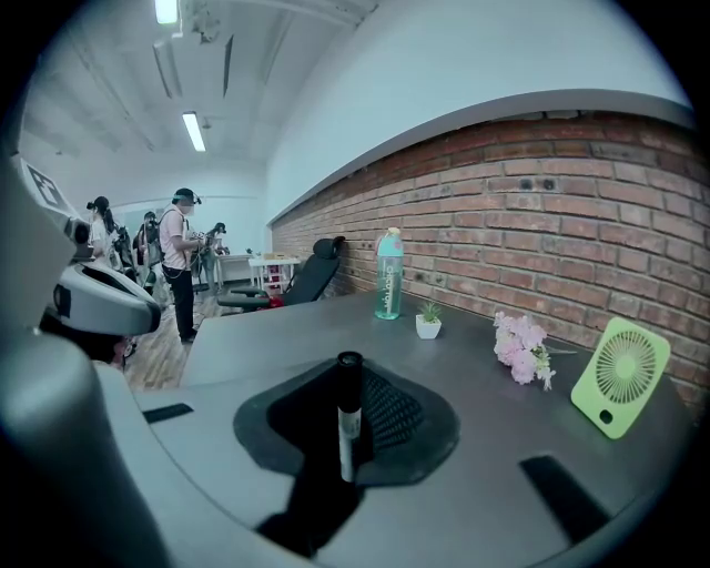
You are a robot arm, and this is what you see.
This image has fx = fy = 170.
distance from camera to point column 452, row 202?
561 millimetres or so.

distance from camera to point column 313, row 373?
90 millimetres or so.

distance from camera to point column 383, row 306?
515 millimetres or so.

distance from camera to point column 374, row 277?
987 millimetres or so.

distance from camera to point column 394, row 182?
773 millimetres or so.

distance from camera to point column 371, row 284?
1019 millimetres or so.

